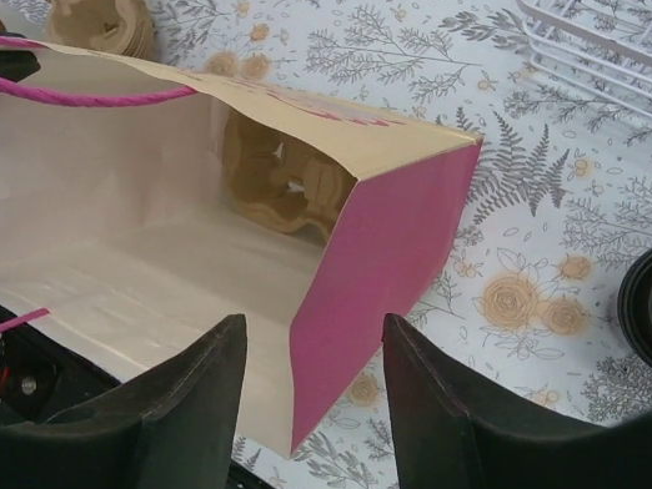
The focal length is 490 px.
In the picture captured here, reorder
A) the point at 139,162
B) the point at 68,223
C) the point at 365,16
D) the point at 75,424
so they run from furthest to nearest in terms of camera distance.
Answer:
the point at 365,16, the point at 139,162, the point at 68,223, the point at 75,424

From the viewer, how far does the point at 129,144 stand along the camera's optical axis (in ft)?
1.054

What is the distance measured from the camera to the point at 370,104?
18.08 inches

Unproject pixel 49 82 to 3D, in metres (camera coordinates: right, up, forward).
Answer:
(-0.131, 0.077, 0.231)

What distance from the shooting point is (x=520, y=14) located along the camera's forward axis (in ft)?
1.421

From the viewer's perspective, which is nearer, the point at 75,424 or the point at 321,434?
the point at 75,424

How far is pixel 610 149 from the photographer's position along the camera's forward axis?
39.2cm

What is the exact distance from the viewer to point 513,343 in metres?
0.388

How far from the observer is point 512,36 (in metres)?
0.431

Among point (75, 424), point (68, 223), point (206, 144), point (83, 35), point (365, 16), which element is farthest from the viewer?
point (83, 35)

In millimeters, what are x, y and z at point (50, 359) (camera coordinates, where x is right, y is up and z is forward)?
(-296, -124, 515)

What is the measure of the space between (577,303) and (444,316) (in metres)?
0.102

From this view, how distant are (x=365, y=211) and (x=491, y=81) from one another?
1.032ft

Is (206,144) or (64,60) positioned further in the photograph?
(206,144)

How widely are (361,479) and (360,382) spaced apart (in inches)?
3.16

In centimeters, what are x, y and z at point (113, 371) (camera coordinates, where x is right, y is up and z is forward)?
(-9.7, -5.8, 21.9)

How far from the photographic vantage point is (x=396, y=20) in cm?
46.7

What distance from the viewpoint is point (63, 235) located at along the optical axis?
0.294m

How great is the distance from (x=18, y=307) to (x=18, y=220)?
0.175ft

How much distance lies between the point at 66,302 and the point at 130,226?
101mm

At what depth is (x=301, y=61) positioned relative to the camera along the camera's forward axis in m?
0.490

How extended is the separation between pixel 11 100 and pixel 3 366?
0.410 m

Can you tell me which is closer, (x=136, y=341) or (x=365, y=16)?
(x=136, y=341)
